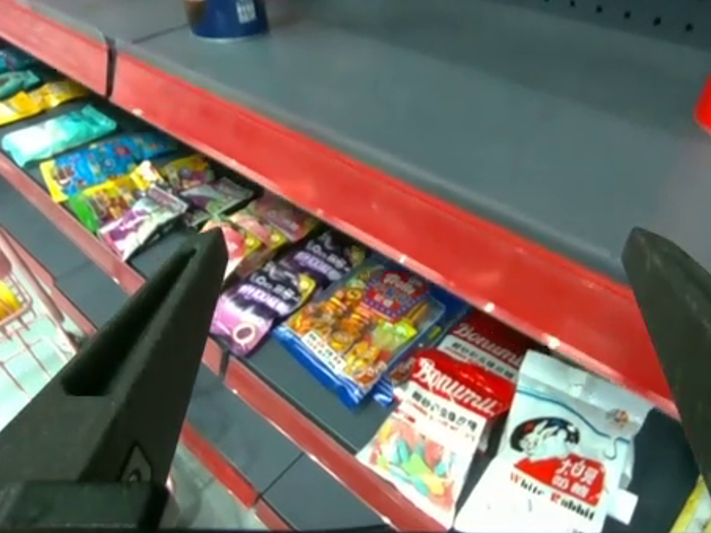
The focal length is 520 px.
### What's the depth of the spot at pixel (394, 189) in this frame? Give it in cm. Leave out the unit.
27.5

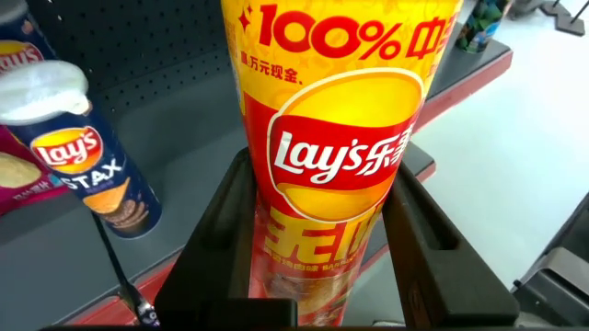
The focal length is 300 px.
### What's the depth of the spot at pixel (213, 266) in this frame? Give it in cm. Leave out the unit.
7.0

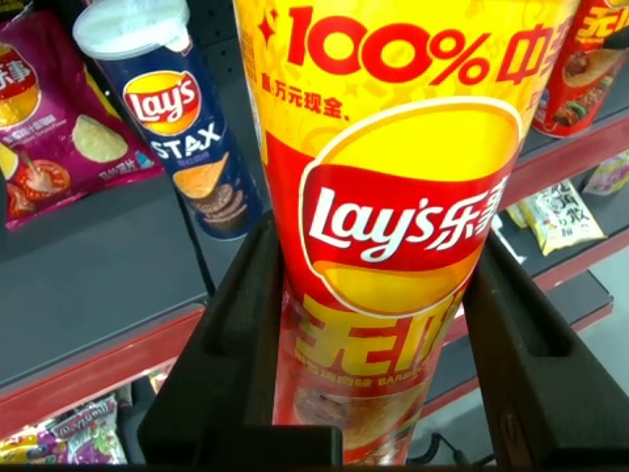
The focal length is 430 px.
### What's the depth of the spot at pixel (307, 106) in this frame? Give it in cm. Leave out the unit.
6.5

